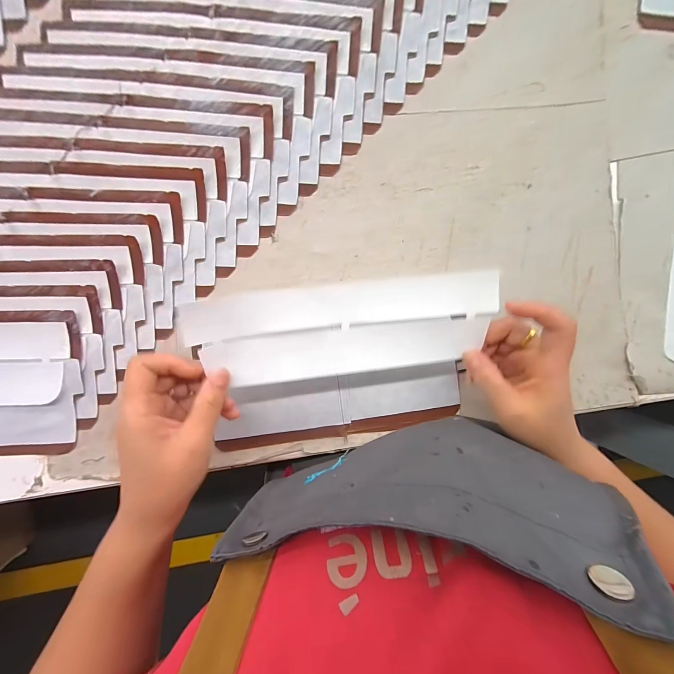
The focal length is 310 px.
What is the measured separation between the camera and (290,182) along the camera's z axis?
0.900ft

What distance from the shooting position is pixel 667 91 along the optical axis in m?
0.299

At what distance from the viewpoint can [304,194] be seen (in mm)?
278

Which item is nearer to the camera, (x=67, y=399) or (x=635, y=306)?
(x=67, y=399)

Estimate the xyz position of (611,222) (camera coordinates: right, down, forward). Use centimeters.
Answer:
(26.3, -11.0, 29.7)

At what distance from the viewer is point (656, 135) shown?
0.988ft

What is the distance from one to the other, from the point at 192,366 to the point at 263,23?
286mm

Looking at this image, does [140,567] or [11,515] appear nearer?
[140,567]

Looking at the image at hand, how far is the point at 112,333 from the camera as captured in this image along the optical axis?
0.271 m

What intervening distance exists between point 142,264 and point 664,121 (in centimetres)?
50.9

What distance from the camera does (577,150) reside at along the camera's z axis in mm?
295

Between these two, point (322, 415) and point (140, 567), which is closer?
point (140, 567)

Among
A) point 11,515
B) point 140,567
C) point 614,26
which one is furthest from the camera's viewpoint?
point 11,515

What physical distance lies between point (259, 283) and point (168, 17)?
225 mm

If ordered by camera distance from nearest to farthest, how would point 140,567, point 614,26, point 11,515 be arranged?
point 140,567, point 614,26, point 11,515

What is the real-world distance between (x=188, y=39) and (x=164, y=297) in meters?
0.212

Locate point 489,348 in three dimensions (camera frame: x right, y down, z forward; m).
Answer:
(0.123, 0.009, 0.251)

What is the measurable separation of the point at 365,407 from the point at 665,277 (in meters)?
0.316

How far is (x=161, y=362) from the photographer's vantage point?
0.206m

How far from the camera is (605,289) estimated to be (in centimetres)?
30.1

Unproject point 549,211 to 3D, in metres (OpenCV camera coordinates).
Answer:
(0.202, -0.119, 0.295)

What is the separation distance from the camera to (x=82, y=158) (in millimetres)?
254

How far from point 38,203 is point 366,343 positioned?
0.950 feet
